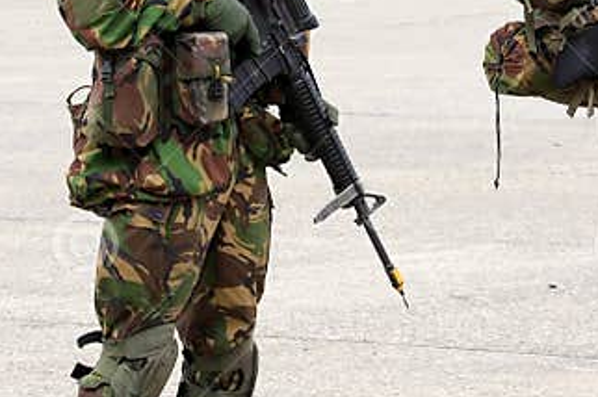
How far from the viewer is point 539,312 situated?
8.12 metres

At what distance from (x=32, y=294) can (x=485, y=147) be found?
4460mm

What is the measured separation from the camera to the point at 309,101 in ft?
17.2

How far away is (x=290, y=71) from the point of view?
17.1 ft

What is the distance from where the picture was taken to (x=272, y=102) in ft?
17.6

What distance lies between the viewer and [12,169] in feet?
37.7

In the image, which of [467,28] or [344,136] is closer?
[344,136]

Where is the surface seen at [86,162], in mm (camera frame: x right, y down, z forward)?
(-478, -81, 4965)

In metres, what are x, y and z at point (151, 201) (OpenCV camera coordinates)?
(-0.33, 0.01, 4.91)

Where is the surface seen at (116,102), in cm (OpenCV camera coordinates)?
(-40, -21, 485)

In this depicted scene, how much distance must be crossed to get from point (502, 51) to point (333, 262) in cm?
302

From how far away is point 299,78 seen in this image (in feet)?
17.1

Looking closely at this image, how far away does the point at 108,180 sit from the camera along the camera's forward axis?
4949 mm

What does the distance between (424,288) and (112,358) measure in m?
3.72

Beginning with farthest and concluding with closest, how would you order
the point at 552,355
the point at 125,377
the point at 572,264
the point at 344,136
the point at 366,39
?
the point at 366,39, the point at 344,136, the point at 572,264, the point at 552,355, the point at 125,377

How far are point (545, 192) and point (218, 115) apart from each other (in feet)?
20.3

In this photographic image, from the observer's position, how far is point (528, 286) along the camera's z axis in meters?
8.60

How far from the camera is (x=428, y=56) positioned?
58.4 feet

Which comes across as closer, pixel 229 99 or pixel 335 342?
pixel 229 99

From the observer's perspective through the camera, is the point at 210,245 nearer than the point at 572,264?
Yes

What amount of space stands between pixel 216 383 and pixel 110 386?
1.14ft

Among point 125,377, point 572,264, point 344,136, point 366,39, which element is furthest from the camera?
point 366,39

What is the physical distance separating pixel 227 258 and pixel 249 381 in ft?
1.03
